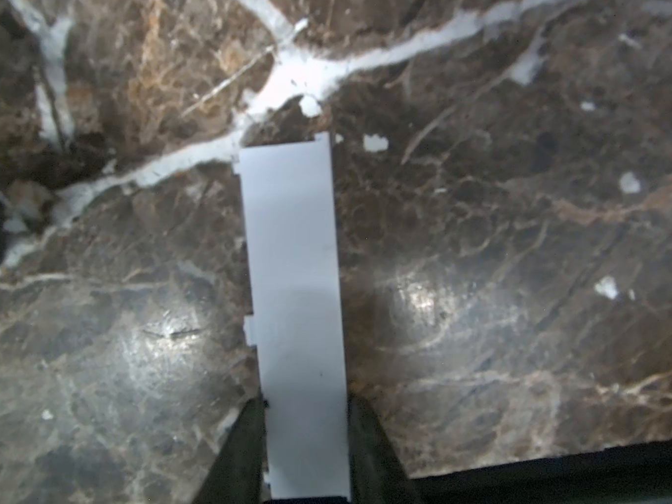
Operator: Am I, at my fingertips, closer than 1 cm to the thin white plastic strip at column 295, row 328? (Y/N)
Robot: N
